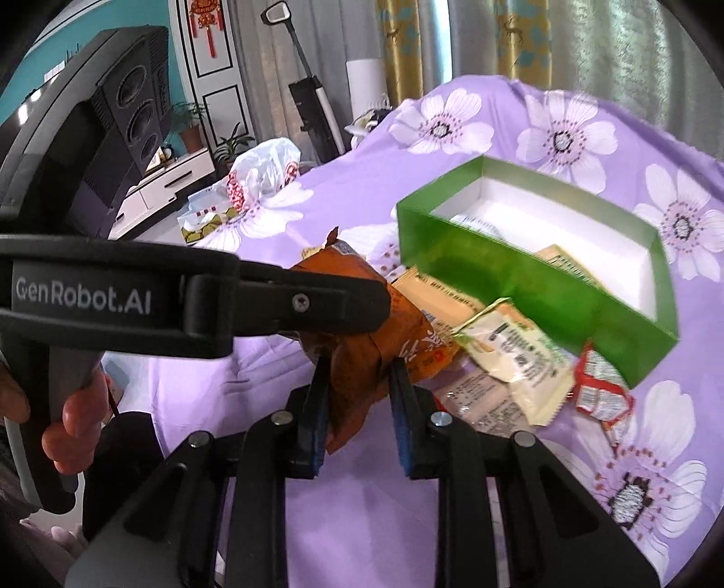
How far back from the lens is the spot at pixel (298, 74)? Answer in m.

1.274 m.

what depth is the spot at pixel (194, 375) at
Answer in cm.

It's about 19.9 cm away.

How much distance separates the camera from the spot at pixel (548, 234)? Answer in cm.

Its depth is about 29.1 cm.

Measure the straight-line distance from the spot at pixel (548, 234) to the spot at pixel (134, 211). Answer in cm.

About 214.7 cm apart.

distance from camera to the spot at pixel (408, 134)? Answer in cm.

The camera is 53.9 cm from the spot at pixel (408, 134).

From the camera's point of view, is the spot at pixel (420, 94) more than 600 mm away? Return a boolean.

True

